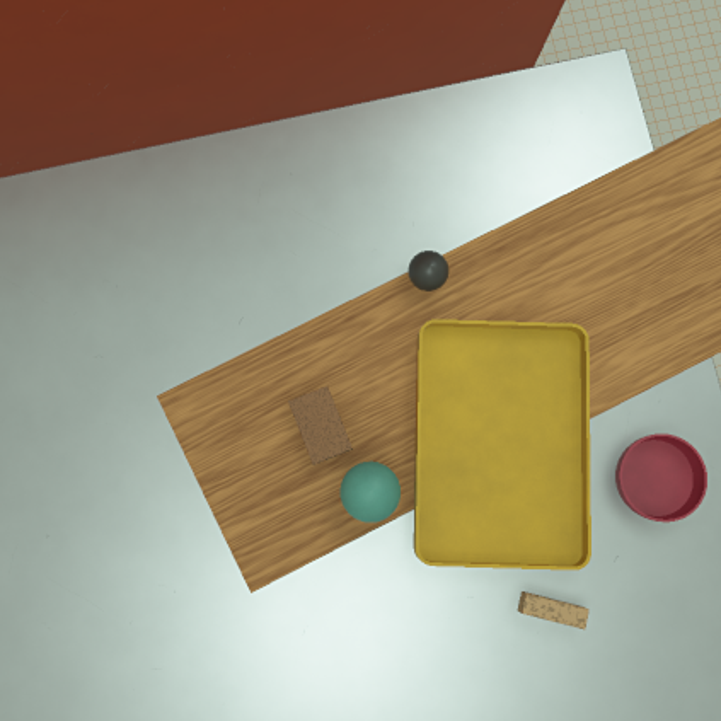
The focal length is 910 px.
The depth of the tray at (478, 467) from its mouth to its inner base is 1.9 cm.
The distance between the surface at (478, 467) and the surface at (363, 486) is 12.5 cm.
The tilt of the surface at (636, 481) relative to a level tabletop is 0 degrees.
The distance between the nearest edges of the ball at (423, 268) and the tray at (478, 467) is 2.9 cm.
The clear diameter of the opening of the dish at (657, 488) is 7.8 cm.
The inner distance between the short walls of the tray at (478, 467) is 22.7 cm.
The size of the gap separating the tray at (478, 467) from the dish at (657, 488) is 2.7 cm.
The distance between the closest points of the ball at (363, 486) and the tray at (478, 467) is 1.6 cm.
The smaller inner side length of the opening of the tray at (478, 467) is 15.7 cm.
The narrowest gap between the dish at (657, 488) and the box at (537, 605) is 10.1 cm.
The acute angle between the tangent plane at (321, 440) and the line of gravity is 90 degrees.
